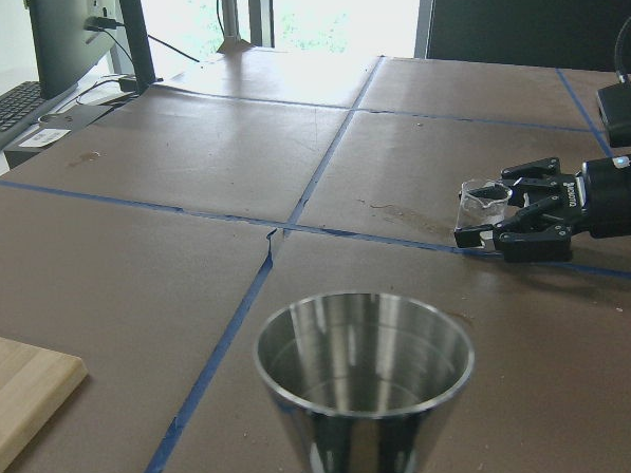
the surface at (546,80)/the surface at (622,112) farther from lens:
the surface at (546,80)
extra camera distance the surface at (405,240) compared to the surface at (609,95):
125 mm
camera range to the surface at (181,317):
427 mm
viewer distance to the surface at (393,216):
567 mm
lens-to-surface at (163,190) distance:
617 mm
